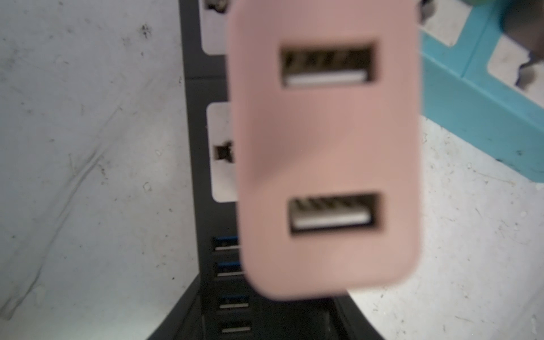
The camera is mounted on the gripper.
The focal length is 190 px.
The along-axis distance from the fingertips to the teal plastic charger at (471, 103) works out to 2.4 centimetres.
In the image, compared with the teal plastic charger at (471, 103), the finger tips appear lower.
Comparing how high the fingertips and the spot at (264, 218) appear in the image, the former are lower.
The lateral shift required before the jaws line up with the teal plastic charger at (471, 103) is 9.0 centimetres right.
